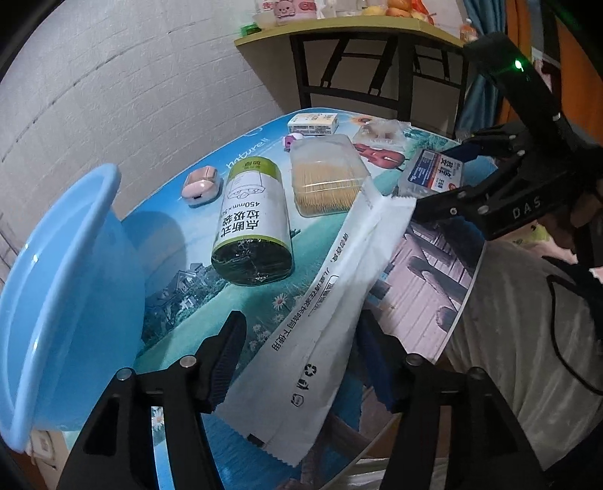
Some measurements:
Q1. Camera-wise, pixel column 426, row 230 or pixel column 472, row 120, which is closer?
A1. When pixel column 426, row 230 and pixel column 472, row 120 are compared by distance to the camera, the closer is pixel column 426, row 230.

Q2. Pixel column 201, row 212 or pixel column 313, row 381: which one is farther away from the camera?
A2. Comparing pixel column 201, row 212 with pixel column 313, row 381, the object at greater depth is pixel column 201, row 212.

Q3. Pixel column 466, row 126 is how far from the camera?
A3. In this image, the depth of pixel column 466, row 126 is roughly 90.8 centimeters.

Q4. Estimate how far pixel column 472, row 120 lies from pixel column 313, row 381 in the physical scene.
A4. The actual distance between pixel column 313, row 381 and pixel column 472, row 120 is close to 146.5 centimeters.

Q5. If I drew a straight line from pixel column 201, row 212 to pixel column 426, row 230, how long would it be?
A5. From pixel column 201, row 212 to pixel column 426, row 230 it is 21.0 centimeters.

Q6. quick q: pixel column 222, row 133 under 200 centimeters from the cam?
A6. yes

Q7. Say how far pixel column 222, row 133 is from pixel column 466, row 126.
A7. Pixel column 222, row 133 and pixel column 466, row 126 sit about 126.1 centimeters from each other.

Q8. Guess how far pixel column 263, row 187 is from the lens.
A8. From the viewpoint of this photo, pixel column 263, row 187 is 15.0 centimeters away.

